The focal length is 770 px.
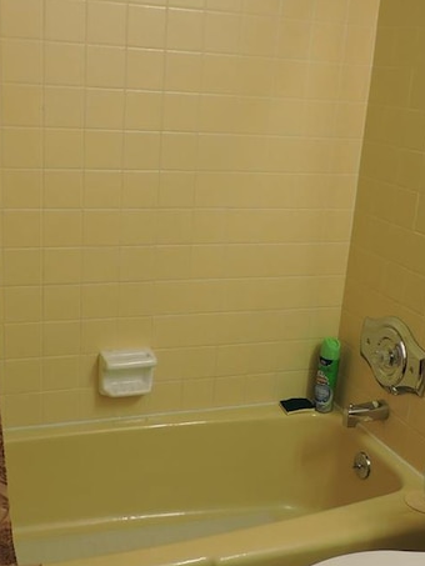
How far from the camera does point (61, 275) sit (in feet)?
6.97

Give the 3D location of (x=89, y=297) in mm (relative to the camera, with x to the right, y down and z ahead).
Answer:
(-349, 43, 2170)

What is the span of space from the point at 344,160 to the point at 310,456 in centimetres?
92

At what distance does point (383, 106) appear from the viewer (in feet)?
7.32

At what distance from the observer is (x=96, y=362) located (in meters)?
2.22

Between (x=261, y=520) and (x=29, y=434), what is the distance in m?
0.77

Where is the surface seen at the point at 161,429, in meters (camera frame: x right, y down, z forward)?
(-0.15, 0.44, 2.29)

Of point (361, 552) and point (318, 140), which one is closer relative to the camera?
point (361, 552)

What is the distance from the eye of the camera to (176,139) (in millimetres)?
2140

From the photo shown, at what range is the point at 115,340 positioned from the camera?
2238 mm

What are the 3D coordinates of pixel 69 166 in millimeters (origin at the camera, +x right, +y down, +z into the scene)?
(-382, -310, 2057)

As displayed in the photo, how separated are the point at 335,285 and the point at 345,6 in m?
0.83

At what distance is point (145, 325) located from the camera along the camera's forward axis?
226 cm

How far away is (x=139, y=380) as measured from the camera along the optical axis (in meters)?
2.25

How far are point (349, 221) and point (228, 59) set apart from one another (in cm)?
63

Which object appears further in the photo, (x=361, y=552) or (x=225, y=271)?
(x=225, y=271)

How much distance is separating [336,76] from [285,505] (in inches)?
52.2

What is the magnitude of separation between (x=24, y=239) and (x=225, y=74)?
2.35 feet

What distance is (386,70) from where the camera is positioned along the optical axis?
2.21 metres

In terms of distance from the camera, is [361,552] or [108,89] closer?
[361,552]

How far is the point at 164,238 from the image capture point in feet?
7.23
